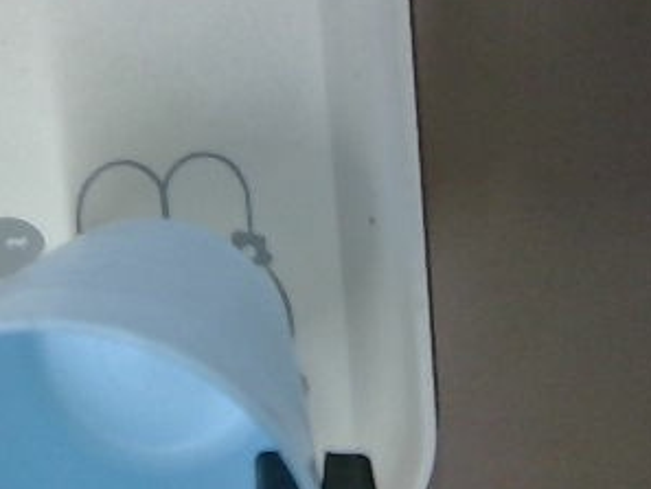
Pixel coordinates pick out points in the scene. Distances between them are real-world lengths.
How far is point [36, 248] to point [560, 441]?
Roughly 145 mm.
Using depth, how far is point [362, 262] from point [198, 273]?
Roughly 80 mm.
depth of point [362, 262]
Roughly 263 mm.
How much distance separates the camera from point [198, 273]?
Roughly 191 mm.
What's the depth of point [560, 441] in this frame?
Roughly 276 mm.
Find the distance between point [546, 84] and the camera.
Roughly 254 mm.
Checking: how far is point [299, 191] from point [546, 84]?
Roughly 67 mm.
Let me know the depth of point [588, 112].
Roughly 256 mm.
